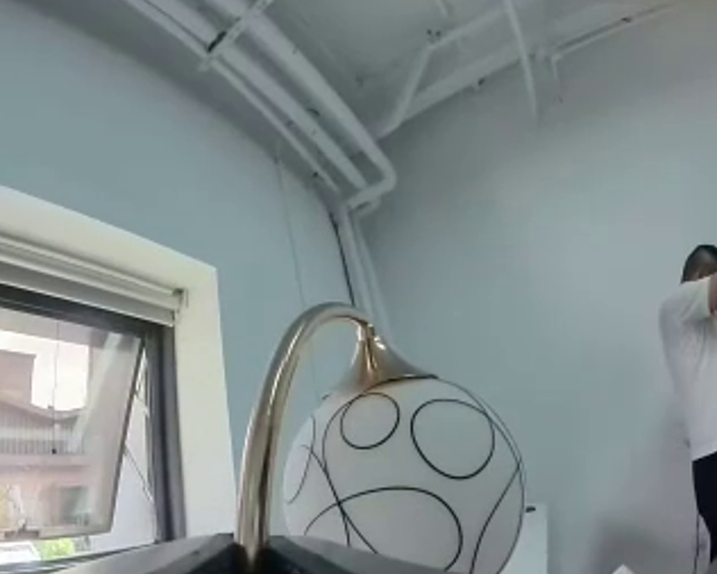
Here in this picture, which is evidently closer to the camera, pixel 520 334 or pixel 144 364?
pixel 144 364

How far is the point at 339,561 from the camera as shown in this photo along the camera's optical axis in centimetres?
7.1

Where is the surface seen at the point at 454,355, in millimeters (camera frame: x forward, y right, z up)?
(2017, 563, -373)

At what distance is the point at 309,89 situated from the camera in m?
1.721

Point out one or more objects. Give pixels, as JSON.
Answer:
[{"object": "globe", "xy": [407, 473]}]

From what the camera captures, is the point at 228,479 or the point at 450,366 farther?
the point at 450,366

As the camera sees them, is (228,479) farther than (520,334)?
No

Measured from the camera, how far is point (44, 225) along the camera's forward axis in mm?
557

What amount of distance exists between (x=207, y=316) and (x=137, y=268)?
0.236 m

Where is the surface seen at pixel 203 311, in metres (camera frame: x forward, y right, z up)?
(0.893, -0.428, -0.058)

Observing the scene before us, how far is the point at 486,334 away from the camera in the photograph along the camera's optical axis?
2.025 metres

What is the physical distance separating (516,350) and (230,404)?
167.6cm

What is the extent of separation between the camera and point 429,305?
7.118 ft

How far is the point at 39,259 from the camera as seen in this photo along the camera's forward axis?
53.9 centimetres

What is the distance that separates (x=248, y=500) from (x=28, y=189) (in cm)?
83.5

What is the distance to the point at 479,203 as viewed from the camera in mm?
2325

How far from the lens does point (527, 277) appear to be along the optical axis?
81.60 inches

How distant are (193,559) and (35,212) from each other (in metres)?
0.832
